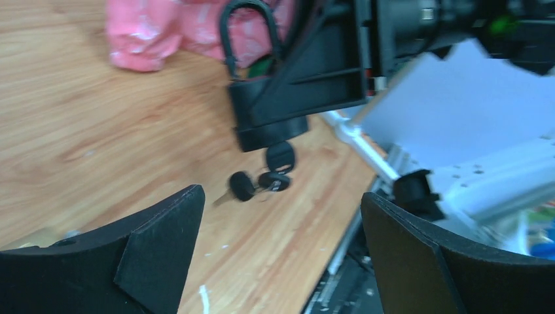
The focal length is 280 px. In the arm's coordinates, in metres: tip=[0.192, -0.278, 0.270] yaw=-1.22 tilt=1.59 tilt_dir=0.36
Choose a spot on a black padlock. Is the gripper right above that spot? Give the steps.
Black padlock: at (257, 137)
Where the gripper would land: (181, 306)
Offset right in the picture ~ -0.010 m, ignoring height (the point only appears right of the landing spot because of the viewpoint)
Offset up in the picture ~ 0.056 m
Picture right, in the arm's axes = (cos(yaw), sin(yaw)) = (cos(-1.22), sin(-1.22)) = (0.344, -0.939)
Picture up, in the arm's axes = (-sin(yaw), cos(yaw)) = (0.939, 0.344)
Move = offset right * picture right + offset up * picture up = -0.010 * (0.344, -0.939) + 0.056 * (0.939, 0.344) = (0.049, 0.029) m
Goal = tip + move = (0.192, -0.278) + (0.049, 0.029) = (0.241, -0.249) m
Length of the move = sqrt(0.049**2 + 0.029**2) = 0.057 m
Lined up (within 0.02 m)? 0.057 >= 0.02, so no
